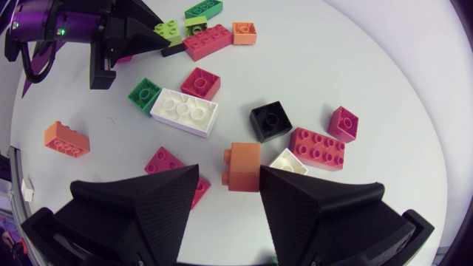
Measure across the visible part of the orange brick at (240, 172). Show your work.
Real size: about 3.8 cm
Edges: (240, 191), (242, 143)
Apparent size = sqrt((242 - 240)^2 + (191 - 143)^2) = 48 px
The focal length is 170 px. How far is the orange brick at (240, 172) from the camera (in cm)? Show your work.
Depth = focal length * real size / apparent size = 170 * 3.8 / 48 = 13.5 cm
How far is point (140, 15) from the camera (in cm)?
15.2
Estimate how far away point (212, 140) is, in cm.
17.2
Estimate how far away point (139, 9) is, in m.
0.14
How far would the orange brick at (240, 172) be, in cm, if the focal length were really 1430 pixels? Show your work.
Depth = focal length * real size / apparent size = 1430 * 3.8 / 48 = 113.2 cm
